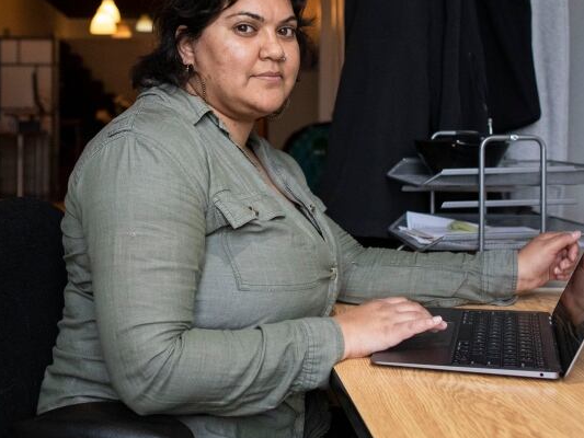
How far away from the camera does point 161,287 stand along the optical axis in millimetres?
1161

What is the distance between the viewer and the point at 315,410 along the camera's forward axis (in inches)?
58.4

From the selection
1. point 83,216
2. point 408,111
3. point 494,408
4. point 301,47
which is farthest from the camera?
point 408,111

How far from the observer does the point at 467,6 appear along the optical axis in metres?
2.11

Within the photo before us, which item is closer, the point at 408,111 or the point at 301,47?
the point at 301,47

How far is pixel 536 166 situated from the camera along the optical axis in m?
1.86

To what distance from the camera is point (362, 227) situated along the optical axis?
6.88ft

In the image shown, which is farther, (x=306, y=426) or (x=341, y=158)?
(x=341, y=158)

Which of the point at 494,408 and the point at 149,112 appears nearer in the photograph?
the point at 494,408

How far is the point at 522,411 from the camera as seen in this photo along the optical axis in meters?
1.02

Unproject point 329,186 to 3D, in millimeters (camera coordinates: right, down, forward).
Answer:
(87, -76, 2189)

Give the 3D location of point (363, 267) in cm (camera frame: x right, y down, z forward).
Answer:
(13, 9, 170)

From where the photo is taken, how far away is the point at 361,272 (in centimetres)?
170

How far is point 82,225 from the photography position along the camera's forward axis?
4.19 feet

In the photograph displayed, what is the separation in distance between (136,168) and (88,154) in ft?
0.32

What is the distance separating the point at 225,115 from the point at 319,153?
2.05 meters

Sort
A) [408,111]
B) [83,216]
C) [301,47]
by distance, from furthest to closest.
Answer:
1. [408,111]
2. [301,47]
3. [83,216]

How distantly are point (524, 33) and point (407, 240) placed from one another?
67 centimetres

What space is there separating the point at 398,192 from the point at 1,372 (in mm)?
1117

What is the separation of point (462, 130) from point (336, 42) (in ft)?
21.2

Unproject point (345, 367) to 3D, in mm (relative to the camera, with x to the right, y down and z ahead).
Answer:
(70, 193, 1220)

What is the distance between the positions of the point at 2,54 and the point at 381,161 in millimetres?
9817

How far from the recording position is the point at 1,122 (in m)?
11.0
